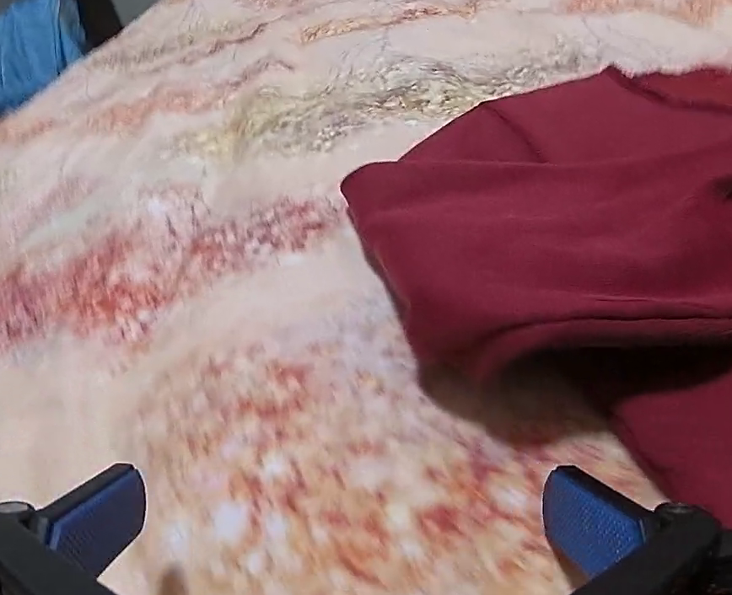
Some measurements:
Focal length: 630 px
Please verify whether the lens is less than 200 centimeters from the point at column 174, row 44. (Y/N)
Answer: Y
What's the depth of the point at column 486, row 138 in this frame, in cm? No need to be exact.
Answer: About 31 centimeters
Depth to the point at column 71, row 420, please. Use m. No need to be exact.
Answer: About 0.23 meters
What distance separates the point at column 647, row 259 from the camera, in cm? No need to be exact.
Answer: About 20 centimeters
